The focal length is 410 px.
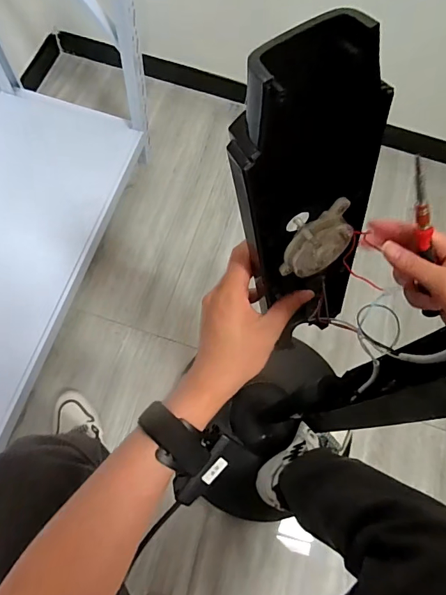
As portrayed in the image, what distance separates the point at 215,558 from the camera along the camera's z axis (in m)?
0.886

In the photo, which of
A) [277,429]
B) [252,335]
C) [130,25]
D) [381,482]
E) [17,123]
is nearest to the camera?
[252,335]

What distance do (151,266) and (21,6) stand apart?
75.7cm

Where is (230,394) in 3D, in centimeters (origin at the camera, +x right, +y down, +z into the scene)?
(0.6, 7.9, 34.4)

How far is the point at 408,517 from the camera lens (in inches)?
20.59

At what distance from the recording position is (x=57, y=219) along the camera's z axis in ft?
3.375

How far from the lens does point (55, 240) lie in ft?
3.313

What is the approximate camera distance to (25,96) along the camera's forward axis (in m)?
1.097

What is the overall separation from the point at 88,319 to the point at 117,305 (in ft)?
0.255

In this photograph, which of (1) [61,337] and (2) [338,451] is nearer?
(2) [338,451]

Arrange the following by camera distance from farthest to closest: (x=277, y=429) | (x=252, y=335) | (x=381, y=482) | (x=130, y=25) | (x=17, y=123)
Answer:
(x=17, y=123), (x=277, y=429), (x=130, y=25), (x=381, y=482), (x=252, y=335)

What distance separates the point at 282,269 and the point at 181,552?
805 mm

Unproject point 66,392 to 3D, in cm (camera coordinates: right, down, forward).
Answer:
(-35.6, 21.3, 93.5)

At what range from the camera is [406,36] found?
90.0 centimetres

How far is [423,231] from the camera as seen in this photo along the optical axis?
37.7cm

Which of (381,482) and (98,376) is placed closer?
(381,482)

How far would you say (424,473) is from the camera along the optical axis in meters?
0.956

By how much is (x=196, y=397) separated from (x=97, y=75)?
125.7cm

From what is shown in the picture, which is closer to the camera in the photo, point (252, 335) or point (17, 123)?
point (252, 335)

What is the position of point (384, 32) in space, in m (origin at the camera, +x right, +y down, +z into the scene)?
(0.368, -0.605, 0.936)

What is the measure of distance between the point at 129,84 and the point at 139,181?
26.6cm

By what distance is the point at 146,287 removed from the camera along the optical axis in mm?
1069

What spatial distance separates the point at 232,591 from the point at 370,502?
1.554ft
